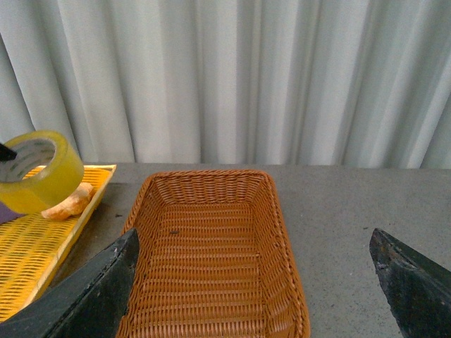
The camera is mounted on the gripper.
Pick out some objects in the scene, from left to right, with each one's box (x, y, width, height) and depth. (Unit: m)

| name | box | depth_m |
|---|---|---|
| white curtain | [0, 0, 451, 168] | 0.631 |
| yellow basket | [0, 165, 116, 158] | 0.456 |
| brown basket | [116, 170, 194, 168] | 0.427 |

